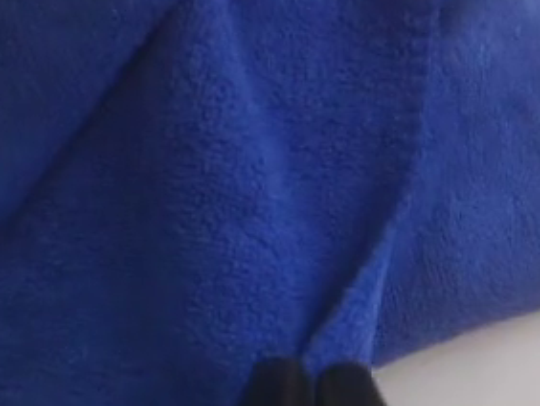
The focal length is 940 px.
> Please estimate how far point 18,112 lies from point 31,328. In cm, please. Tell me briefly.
Roughly 3.8 centimetres.
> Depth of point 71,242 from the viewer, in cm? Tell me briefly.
Approximately 17.1 centimetres.
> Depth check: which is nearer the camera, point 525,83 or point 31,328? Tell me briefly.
Point 31,328 is nearer the lens.
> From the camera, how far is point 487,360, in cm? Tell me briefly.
21.2 centimetres, roughly.
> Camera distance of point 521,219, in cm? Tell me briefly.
About 19.5 centimetres from the camera.
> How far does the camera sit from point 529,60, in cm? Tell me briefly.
About 20.5 centimetres.
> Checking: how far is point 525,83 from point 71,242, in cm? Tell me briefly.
approx 10.3 centimetres
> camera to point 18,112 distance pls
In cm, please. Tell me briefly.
Around 16.8 centimetres.
